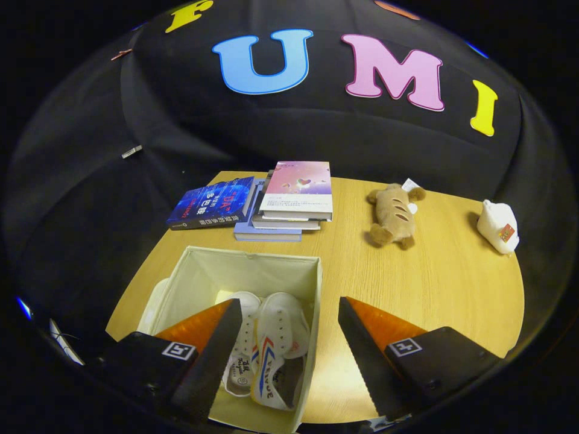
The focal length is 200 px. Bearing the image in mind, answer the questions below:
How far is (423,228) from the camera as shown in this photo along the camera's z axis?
447 mm

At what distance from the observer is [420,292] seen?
0.32m

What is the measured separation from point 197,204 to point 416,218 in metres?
0.62

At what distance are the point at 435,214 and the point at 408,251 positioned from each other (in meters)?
0.21

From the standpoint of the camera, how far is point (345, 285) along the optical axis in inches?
14.11

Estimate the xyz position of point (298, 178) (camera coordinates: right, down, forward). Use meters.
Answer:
(0.022, -0.115, 0.502)

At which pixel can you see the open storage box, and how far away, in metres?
[238,283], 0.310 metres

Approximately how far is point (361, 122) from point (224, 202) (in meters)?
0.51

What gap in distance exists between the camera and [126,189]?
65.1 centimetres

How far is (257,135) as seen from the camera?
26.29 inches

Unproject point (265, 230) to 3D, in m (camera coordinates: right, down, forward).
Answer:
(-0.055, 0.035, 0.441)

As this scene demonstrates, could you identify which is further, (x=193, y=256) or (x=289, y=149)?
(x=289, y=149)

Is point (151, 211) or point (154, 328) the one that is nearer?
point (154, 328)

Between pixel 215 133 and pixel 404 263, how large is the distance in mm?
804

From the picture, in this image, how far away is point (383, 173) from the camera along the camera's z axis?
67.0 centimetres

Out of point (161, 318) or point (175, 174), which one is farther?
point (175, 174)

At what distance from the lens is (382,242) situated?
39.9cm

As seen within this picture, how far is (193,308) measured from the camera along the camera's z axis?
26.5 centimetres
